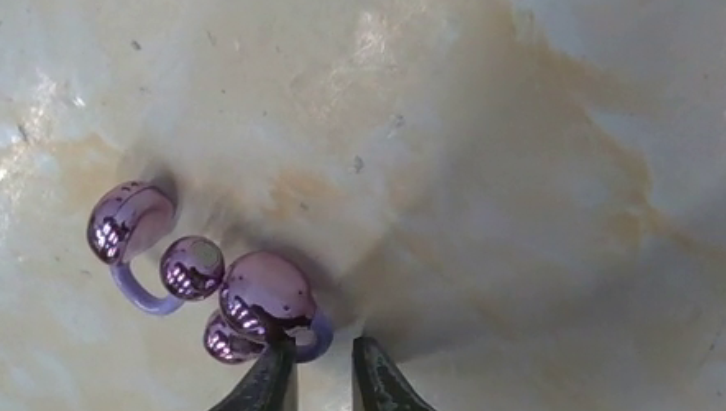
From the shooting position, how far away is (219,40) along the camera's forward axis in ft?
0.42

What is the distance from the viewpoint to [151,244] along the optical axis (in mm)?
150

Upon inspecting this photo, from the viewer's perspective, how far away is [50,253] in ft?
0.55

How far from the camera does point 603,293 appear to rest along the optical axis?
0.13 meters

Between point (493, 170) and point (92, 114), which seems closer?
point (493, 170)

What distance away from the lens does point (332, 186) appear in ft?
0.44

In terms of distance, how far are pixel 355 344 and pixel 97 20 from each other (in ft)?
0.26

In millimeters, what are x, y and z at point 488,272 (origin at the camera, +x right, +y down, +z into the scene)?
(23, 12, 132)

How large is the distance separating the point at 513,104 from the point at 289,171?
4.4 centimetres

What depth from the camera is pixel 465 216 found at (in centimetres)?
12.8

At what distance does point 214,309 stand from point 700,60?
10.8 centimetres

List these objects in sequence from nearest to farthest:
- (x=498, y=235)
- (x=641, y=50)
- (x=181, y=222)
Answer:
(x=641, y=50) < (x=498, y=235) < (x=181, y=222)

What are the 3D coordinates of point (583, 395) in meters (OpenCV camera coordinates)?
(0.043, 0.037, 0.136)

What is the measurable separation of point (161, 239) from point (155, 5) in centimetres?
5.0

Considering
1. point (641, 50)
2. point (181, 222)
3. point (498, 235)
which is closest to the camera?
point (641, 50)

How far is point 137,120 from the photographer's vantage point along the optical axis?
0.468ft

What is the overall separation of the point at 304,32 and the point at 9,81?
0.07 metres

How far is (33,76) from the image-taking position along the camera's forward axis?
0.480 ft

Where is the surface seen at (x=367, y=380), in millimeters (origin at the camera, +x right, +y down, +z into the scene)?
(1, 28, 113)

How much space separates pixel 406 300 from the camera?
140 millimetres

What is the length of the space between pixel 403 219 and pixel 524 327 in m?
0.03

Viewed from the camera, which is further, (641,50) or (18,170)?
(18,170)
